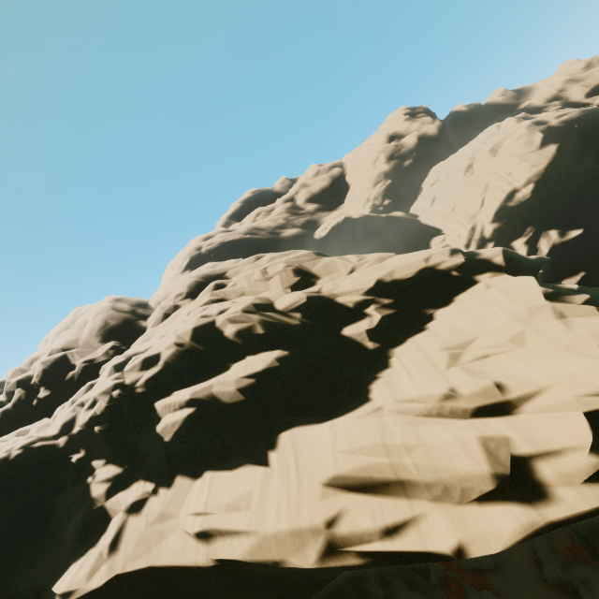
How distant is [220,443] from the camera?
11.1m

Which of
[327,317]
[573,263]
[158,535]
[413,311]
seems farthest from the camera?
[573,263]

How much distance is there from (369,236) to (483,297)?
2161 inches

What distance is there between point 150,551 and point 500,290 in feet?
47.7

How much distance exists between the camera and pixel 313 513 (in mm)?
7074

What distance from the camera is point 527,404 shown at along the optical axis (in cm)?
719

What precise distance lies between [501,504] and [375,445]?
8.66 feet

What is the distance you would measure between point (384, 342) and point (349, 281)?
3.90 m

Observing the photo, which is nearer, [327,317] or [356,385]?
[356,385]

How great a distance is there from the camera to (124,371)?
1370 cm

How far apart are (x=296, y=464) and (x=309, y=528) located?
1676 mm

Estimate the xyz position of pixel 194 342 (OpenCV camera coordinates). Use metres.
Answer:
(-4.54, 1.84, 12.92)

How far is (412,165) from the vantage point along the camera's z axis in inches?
2657

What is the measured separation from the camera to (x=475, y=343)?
383 inches

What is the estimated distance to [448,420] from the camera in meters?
7.75

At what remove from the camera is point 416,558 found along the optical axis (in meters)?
6.02

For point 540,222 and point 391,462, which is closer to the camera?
point 391,462

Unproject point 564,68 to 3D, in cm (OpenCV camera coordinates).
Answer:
(6462, -5618, 7294)

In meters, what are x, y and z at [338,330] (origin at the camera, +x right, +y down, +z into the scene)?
(1.66, 1.34, 12.80)

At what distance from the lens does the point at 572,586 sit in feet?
54.2

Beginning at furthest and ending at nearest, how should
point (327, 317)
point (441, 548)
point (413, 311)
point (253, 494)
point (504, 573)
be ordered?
point (504, 573) > point (327, 317) > point (413, 311) > point (253, 494) > point (441, 548)

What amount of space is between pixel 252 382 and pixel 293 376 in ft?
5.12

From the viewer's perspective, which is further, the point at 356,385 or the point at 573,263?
the point at 573,263
